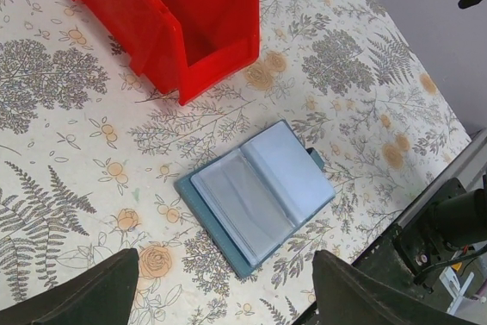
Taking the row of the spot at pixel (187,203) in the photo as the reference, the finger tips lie below it.
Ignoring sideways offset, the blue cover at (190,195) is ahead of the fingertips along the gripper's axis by 136 mm.
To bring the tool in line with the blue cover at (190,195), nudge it left.
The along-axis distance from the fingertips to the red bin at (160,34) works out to 214 mm.
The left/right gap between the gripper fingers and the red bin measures 55 mm to the left.
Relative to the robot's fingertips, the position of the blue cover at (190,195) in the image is higher.
